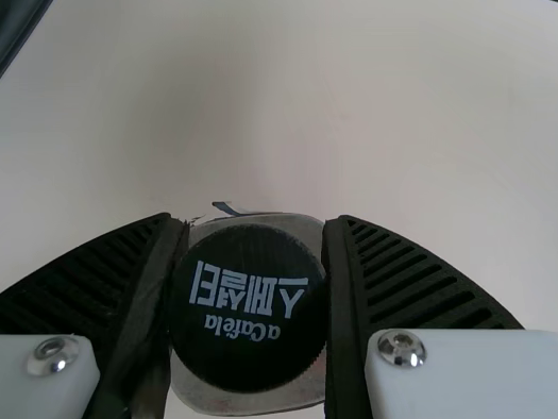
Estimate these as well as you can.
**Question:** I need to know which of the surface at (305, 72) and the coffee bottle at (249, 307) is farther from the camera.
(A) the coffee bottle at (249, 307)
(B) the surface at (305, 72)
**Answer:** (B)

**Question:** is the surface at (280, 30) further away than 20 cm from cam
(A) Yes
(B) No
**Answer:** (A)

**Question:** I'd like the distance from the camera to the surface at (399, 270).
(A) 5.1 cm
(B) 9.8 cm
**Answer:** (B)

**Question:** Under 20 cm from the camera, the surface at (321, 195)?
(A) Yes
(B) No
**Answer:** (B)

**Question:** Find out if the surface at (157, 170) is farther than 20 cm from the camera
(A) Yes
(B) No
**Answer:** (A)

